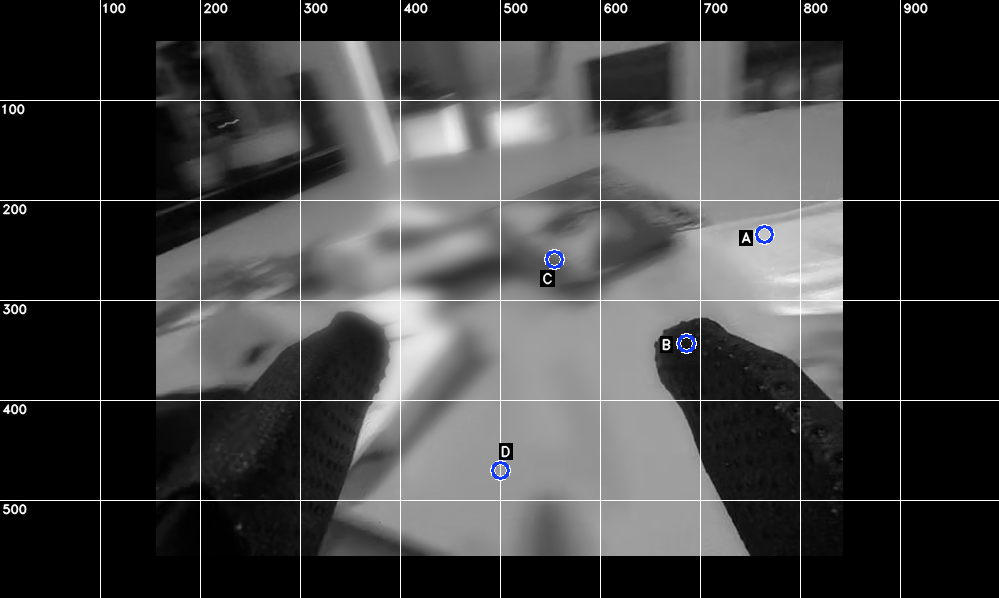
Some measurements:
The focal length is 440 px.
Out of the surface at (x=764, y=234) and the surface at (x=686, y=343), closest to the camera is the surface at (x=686, y=343).
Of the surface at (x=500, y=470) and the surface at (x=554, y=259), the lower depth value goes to the surface at (x=500, y=470).
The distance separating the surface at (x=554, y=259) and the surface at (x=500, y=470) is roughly 137 mm.
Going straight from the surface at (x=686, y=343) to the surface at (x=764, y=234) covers 200 mm.
